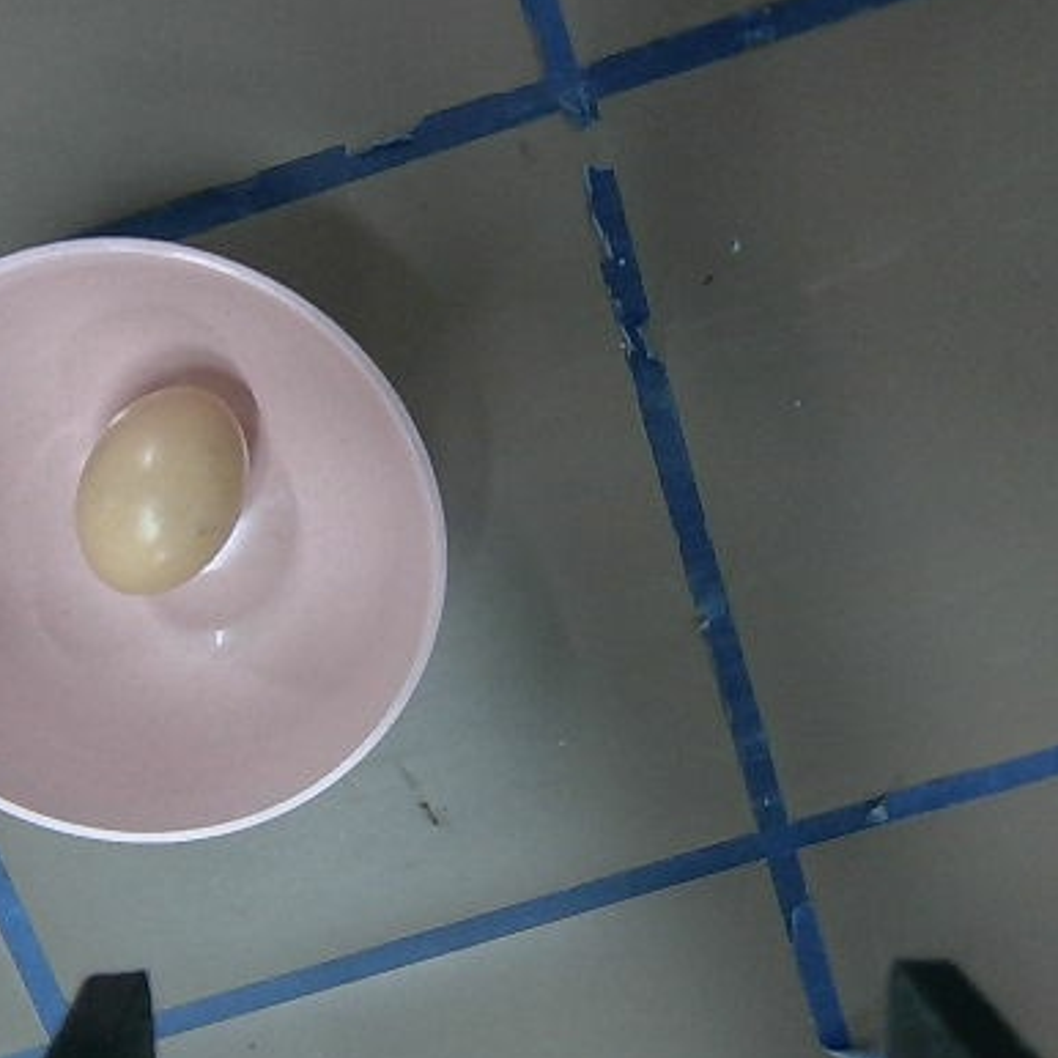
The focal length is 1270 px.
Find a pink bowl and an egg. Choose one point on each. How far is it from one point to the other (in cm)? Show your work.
Pink bowl: pixel (182, 714), depth ≈ 35.5 cm
Egg: pixel (165, 472), depth ≈ 32.6 cm
Offset in the image plane ≈ 6.6 cm
Depth offset = 35.5 − 32.6 = 2.9 cm
Total distance = √(offset in the image plane² + depth offset²) = √(6.6² + 2.9²) = 7.2 cm
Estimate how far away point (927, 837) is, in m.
0.400
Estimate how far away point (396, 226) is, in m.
0.348
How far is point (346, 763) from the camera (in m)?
0.315
